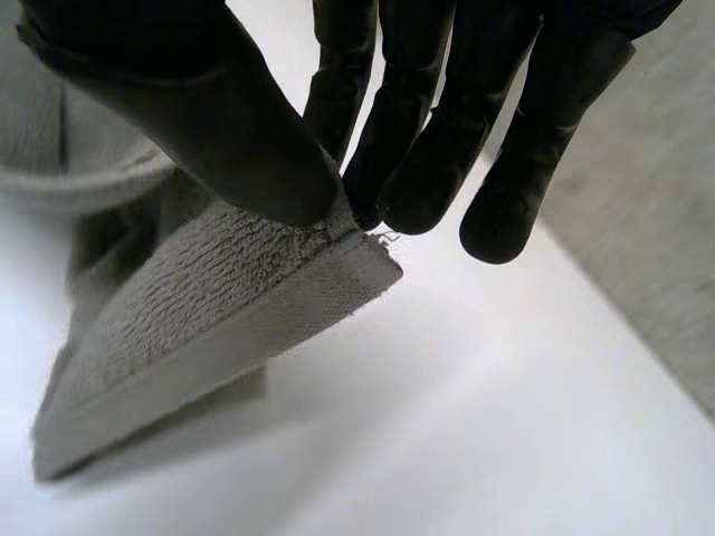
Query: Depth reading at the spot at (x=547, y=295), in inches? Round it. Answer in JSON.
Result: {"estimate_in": 22}
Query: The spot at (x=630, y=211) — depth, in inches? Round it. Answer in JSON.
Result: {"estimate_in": 23}
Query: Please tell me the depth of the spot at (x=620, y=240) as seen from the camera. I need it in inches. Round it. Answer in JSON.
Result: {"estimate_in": 23}
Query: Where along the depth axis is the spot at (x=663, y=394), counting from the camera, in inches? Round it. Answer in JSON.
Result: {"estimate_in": 21}
